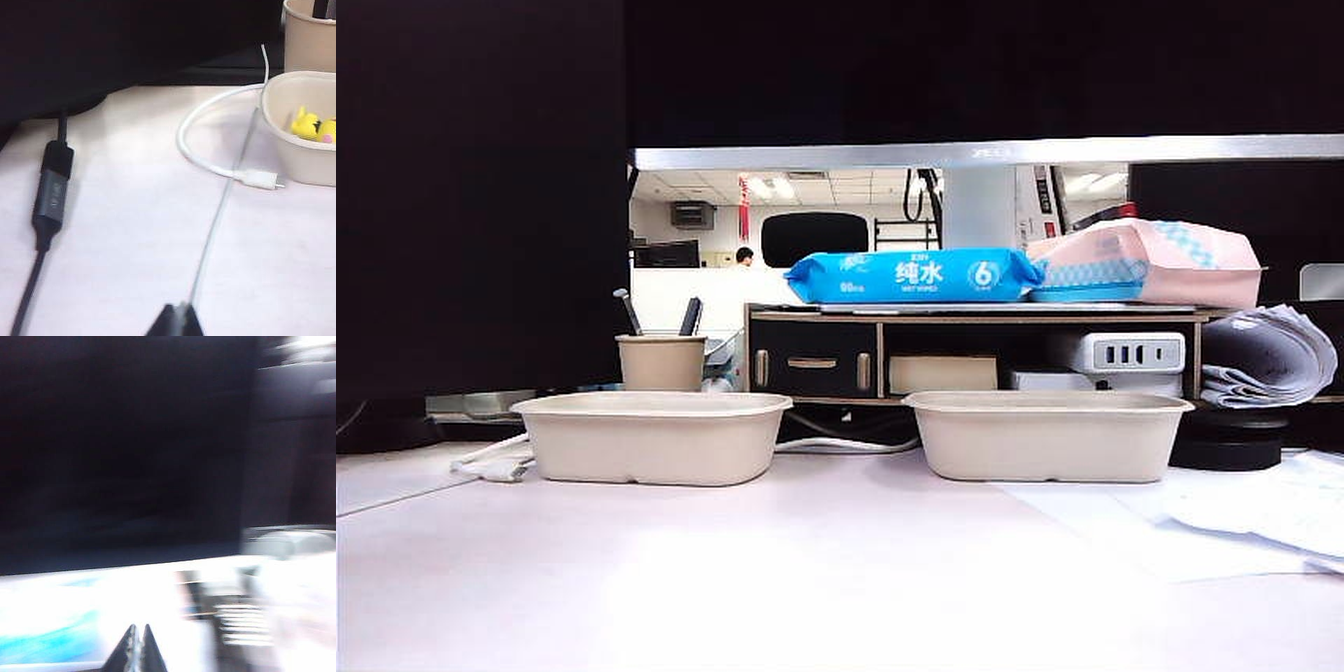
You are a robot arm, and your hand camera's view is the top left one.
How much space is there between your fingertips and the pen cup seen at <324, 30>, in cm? 31 centimeters.
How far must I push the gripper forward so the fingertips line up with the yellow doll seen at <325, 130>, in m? 0.24 meters.
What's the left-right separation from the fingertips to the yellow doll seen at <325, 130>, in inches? Right 3 inches.
